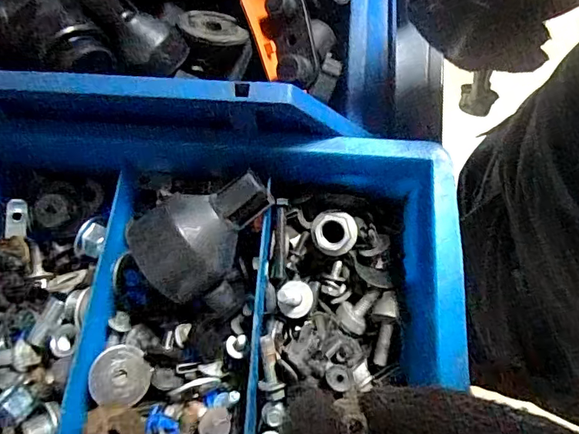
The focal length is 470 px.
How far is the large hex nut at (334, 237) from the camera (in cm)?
26.9
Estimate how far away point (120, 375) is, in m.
0.237
